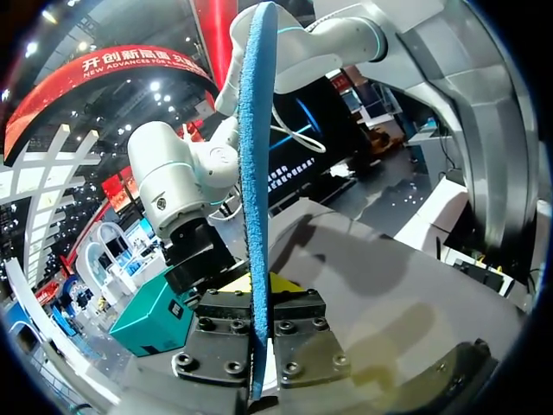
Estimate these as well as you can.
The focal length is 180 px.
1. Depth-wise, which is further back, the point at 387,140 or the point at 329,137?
point at 387,140
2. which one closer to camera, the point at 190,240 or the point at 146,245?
point at 190,240
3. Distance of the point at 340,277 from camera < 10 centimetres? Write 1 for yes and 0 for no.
0
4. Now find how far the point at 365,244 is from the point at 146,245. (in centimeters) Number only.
570.4
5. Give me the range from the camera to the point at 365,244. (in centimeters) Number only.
39.0
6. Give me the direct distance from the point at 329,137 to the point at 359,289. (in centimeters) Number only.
239.4
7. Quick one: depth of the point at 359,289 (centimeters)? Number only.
29.1
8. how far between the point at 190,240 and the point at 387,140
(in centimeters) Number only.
401.6
